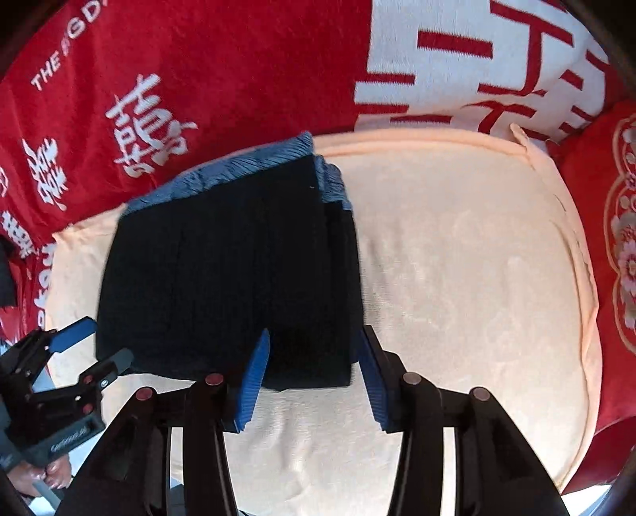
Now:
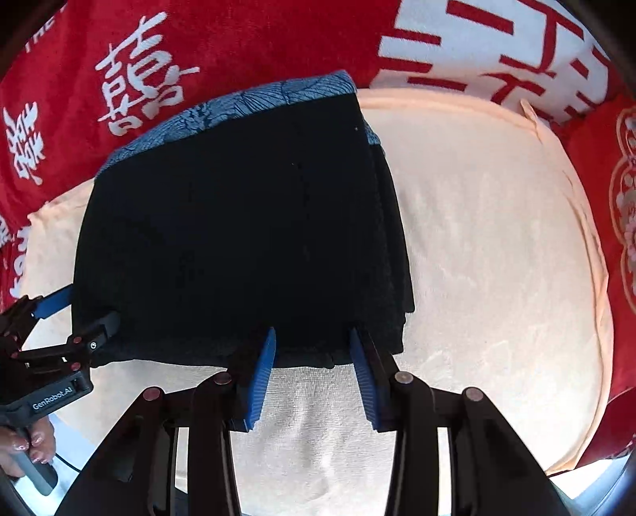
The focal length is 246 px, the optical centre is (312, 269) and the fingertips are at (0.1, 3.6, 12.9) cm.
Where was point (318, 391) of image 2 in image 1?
[292, 408]
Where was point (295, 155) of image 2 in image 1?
[265, 213]
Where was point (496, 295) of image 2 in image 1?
[460, 334]
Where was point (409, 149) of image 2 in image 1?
[383, 195]
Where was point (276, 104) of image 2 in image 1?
[253, 170]
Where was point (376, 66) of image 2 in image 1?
[354, 113]
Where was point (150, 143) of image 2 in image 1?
[160, 198]
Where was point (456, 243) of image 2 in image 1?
[421, 285]
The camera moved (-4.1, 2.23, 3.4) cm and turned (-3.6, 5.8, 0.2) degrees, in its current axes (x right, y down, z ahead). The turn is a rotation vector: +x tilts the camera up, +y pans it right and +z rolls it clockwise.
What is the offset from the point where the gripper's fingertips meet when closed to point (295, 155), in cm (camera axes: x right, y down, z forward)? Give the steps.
Same point in image 1: (265, 213)
Lens distortion: small
Without the rotation = (265, 213) rotated by (3.6, -5.8, -0.2) degrees = (237, 195)
Shift in x = 237 − 295 = -58 px
Pixels from centre = 237 − 312 = -75 px
Depth = (focal length × move right − pixels from centre × move ahead) ÷ shift = (246 × (-4.1) − (-75) × 3.4) ÷ (-58) = (-1008.6 − (-255)) ÷ (-58) = -753.6 ÷ (-58) = 13.0 cm
Right of the camera ≈ -1.0 cm
Down from the camera ≈ -6.5 cm
From the fingertips = (right, down, depth) − fingertips = (-1.0, -6.5, 13.0) − (0.1, 3.6, 12.9) = (-1.1, -10.1, 0.1) cm
Between the fingers? no
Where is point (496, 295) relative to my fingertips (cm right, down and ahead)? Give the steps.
Same point in image 1: (460, 334)
Lens distortion: too large to triangulate
Depth ≈ 15.7 cm
Right of the camera ≈ 14.9 cm
Down from the camera ≈ 2.1 cm
From the fingertips = (right, down, depth) − fingertips = (14.9, 2.1, 15.7) − (0.1, 3.6, 12.9) = (14.8, -1.5, 2.8) cm
Between the fingers? no
